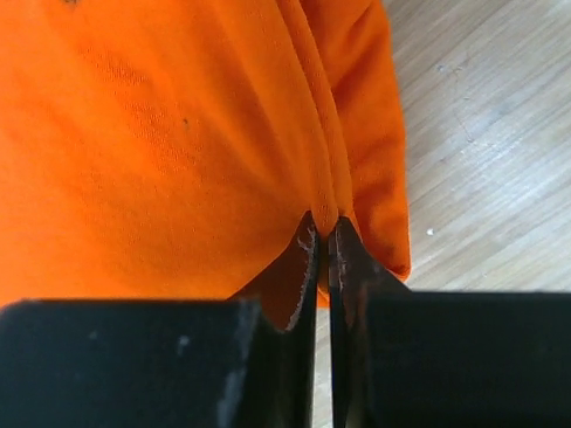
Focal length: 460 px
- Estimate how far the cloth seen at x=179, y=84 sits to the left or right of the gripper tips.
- Left: 50 millimeters.
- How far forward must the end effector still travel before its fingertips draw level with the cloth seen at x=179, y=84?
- Approximately 39 millimeters.
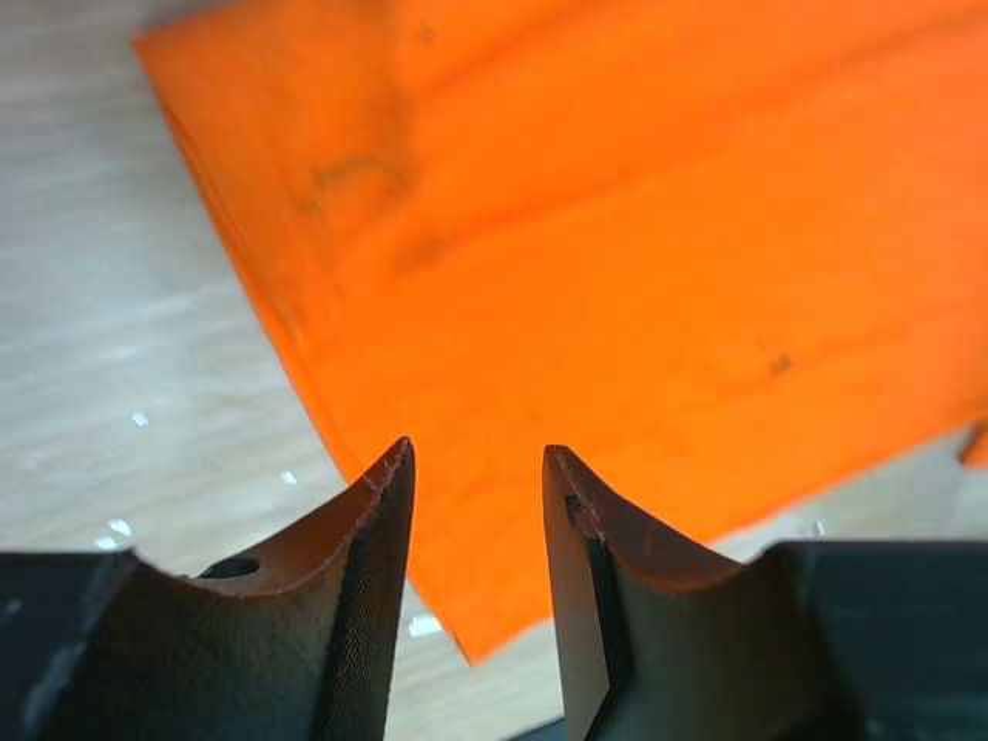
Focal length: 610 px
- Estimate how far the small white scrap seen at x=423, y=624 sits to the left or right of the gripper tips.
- Left: 35 millimeters.
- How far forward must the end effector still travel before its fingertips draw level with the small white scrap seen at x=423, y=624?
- Approximately 22 millimeters.
